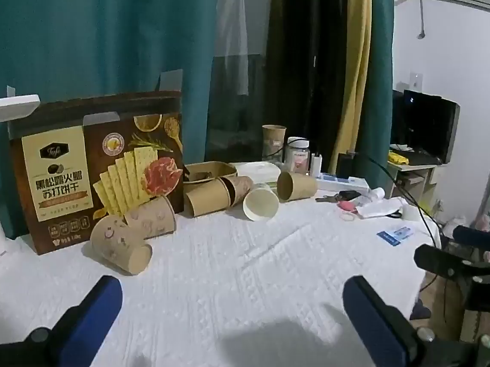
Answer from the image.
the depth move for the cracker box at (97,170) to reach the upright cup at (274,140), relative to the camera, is farther
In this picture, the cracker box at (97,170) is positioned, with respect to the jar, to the left.
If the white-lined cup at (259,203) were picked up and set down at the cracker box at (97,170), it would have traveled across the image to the left.
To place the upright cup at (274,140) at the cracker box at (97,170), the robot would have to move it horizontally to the left in the image.
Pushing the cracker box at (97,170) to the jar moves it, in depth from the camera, farther
